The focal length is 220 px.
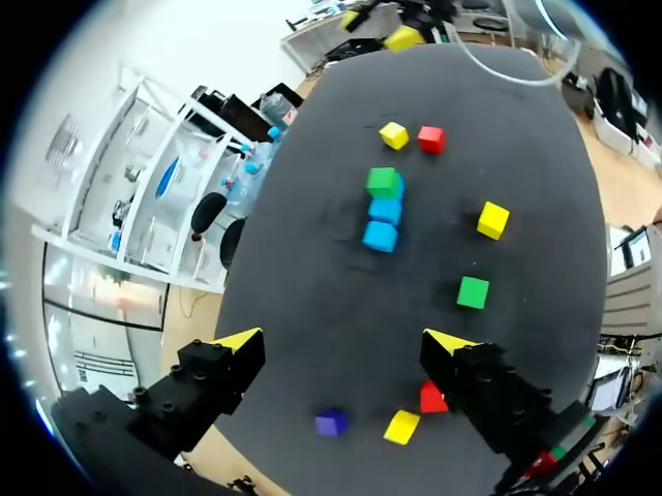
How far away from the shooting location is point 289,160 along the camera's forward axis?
1.500 ft

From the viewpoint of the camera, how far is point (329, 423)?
22.2 cm

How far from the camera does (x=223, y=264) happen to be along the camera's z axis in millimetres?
1138

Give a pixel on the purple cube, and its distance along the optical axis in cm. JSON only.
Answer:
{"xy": [331, 422], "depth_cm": 22.2}

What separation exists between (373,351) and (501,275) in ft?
0.610

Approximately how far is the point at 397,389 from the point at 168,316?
10.970 ft

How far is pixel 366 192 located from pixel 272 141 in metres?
1.799

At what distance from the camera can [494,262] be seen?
21.5 centimetres

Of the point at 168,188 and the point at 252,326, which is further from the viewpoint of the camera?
the point at 168,188

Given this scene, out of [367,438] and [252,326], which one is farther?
[252,326]

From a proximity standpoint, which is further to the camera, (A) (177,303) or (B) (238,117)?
(A) (177,303)

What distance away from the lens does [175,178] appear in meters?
1.003

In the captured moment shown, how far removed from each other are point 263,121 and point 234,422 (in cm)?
205.9

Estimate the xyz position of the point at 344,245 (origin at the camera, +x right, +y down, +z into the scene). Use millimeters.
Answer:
(5, -11, 324)

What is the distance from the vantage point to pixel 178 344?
76.74 inches

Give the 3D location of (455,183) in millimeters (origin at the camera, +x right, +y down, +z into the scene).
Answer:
(160, -97, 264)

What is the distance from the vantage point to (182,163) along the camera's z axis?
40.70 inches

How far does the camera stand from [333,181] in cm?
37.1
